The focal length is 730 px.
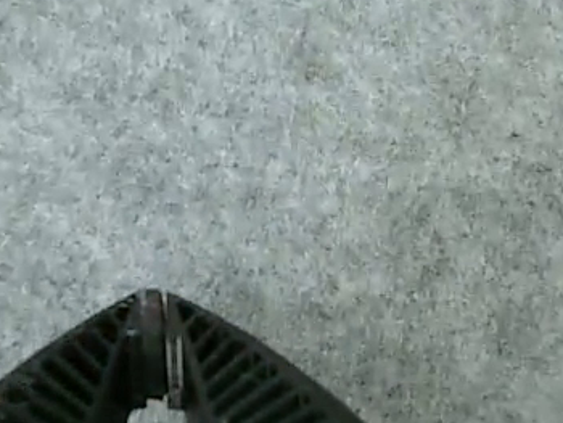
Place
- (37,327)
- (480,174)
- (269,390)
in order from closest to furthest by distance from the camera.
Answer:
(269,390) < (37,327) < (480,174)

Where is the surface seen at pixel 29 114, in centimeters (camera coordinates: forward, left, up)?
(15.4, 5.5, 2.1)

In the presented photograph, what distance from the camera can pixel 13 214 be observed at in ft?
0.485

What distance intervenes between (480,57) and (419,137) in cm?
2.6

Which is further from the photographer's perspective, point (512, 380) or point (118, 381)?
point (512, 380)

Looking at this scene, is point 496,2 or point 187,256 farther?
point 496,2

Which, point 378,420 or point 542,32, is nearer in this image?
point 378,420

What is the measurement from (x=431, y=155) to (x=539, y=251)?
0.102 feet

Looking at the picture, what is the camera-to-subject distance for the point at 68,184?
0.152m

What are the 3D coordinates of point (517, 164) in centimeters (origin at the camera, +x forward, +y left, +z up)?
(17.4, -5.3, 1.1)

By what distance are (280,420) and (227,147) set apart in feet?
0.258

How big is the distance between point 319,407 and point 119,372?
3.1cm

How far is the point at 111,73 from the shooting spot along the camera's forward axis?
16.0 cm

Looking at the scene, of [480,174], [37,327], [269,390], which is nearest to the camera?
[269,390]

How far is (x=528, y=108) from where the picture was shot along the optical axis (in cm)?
17.8

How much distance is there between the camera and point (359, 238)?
16.2cm

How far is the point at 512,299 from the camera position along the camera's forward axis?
165 millimetres

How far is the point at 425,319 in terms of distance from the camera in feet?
0.526

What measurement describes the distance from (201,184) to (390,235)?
4.2 centimetres

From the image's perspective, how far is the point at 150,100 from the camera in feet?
0.526

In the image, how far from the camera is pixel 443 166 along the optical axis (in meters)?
0.170

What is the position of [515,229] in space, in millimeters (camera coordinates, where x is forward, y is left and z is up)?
(170, -51, -4)
